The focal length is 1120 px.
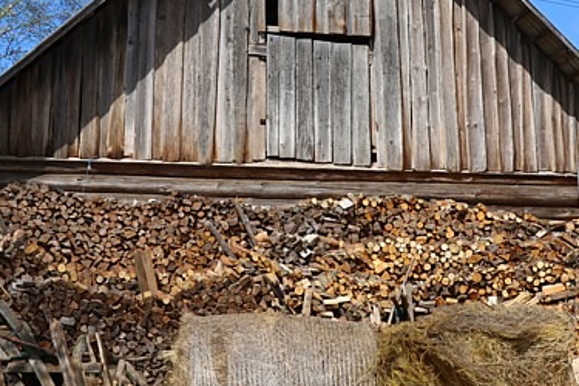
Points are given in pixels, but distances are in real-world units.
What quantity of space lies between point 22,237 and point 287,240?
3.24 m

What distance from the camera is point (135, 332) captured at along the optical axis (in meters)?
13.5

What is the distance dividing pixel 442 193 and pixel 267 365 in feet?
26.1

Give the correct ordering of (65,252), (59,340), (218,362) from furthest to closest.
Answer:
(65,252) > (59,340) > (218,362)

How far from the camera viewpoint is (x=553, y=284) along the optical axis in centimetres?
1394

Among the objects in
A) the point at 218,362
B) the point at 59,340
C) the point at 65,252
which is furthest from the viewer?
the point at 65,252

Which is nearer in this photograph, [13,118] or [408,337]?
[408,337]

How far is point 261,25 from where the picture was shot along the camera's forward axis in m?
14.9

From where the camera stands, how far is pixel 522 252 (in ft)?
46.9

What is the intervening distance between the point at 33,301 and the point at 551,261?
21.1 feet

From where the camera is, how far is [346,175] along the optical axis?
590 inches

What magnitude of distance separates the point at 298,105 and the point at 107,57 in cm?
255

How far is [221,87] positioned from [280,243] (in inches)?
86.9

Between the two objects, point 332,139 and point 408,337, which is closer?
point 408,337

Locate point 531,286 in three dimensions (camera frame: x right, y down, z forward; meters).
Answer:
(3.08, 1.19, 14.03)

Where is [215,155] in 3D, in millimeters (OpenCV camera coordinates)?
(-957, -492, 14595)

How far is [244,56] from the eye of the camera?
14.8 meters

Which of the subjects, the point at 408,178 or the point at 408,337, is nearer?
the point at 408,337

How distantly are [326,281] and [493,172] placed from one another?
3155 mm

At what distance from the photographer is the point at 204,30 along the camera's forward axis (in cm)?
1475

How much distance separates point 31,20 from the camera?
2216cm

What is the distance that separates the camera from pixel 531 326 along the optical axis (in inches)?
303

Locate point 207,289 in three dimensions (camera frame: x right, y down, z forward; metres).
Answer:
(-0.98, 1.16, 13.51)
